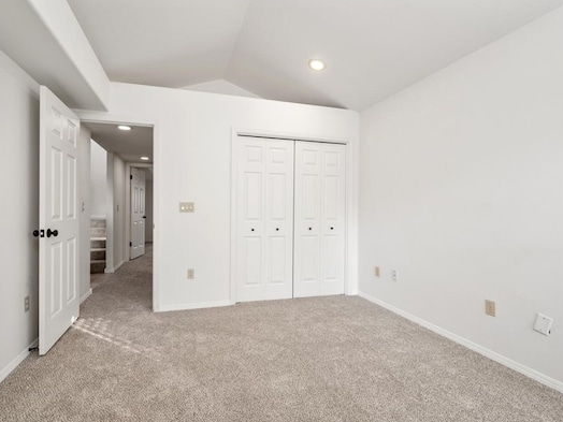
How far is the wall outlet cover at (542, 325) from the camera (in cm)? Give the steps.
Edges: (534, 321), (551, 328)
Physical size ≈ 11.8 cm
Size in pixels = √((551 − 534)² + (328 − 321)²) = 18 px
Focal length ≈ 280 px
Distance from the camera = focal length × physical size / size in pixels = 280 × 11.8 / 18 = 183.6 cm
